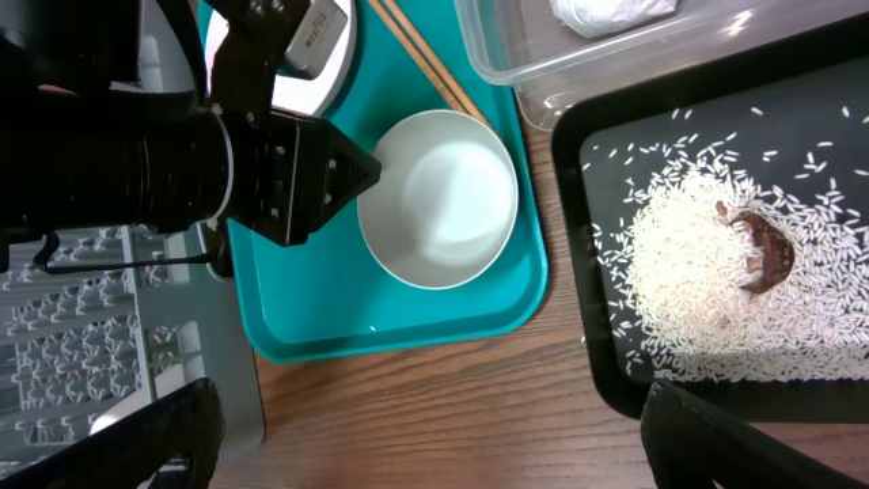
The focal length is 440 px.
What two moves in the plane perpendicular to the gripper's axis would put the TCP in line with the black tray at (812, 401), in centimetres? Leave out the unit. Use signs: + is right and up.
20.4, -10.3
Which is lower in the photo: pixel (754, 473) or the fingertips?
pixel (754, 473)
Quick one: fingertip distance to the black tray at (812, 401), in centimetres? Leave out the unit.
25.3
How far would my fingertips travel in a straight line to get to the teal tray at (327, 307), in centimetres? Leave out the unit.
32.1
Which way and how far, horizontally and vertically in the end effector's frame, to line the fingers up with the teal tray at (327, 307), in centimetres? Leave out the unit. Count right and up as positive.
-9.5, -14.9
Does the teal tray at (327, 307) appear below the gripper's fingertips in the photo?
no
